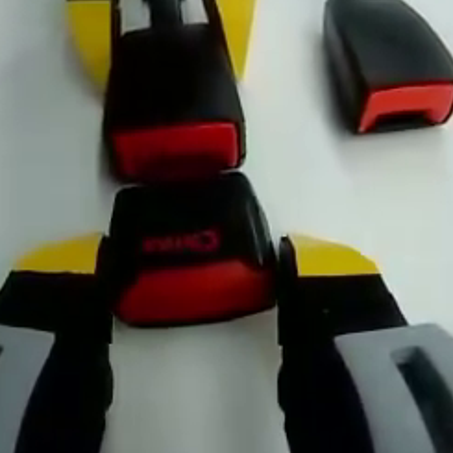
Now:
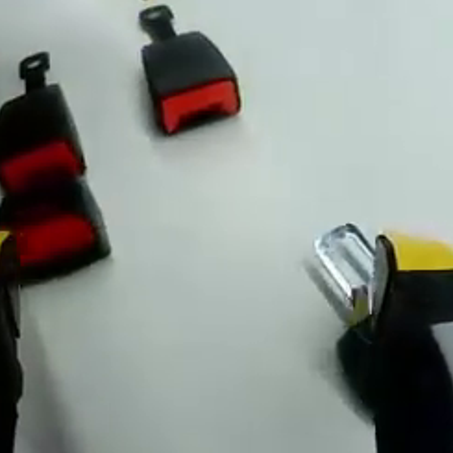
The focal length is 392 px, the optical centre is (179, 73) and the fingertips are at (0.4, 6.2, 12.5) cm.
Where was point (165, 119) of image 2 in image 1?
[363, 115]
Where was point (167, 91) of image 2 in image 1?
[377, 82]
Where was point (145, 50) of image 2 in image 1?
[330, 10]
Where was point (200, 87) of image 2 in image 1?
[418, 85]
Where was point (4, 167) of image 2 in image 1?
[124, 138]
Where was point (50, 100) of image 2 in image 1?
[194, 51]
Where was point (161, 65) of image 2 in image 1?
[362, 41]
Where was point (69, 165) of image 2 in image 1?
[224, 154]
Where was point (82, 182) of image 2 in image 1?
[242, 180]
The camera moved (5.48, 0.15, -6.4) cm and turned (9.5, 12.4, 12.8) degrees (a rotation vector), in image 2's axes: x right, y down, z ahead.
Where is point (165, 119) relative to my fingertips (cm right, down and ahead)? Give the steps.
Match in image 1: (363, 115)
Lens distortion: too large to triangulate
Estimated depth ≈ 22.4 cm
Right of the camera = (x − centre x) × depth ÷ focal length = (165 − 179) × 22.4 ÷ 392 = -0.8 cm
Down from the camera = (y − centre y) × depth ÷ focal length = (119 − 73) × 22.4 ÷ 392 = 2.6 cm
Offset = (right, down, depth) − fingertips = (-0.8, 2.6, 22.4) − (0.4, 6.2, 12.5) = (-1.2, -3.6, 9.9) cm
Between the fingers? no
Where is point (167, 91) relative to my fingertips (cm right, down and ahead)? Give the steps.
Match in image 1: (377, 82)
Lens distortion: too large to triangulate
Estimated depth ≈ 22.1 cm
Right of the camera = (x − centre x) × depth ÷ focal length = (167 − 179) × 22.1 ÷ 392 = -0.7 cm
Down from the camera = (y − centre y) × depth ÷ focal length = (91 − 73) × 22.1 ÷ 392 = 1.0 cm
Offset = (right, down, depth) − fingertips = (-0.7, 1.0, 22.1) − (0.4, 6.2, 12.5) = (-1.1, -5.2, 9.6) cm
Between the fingers? no
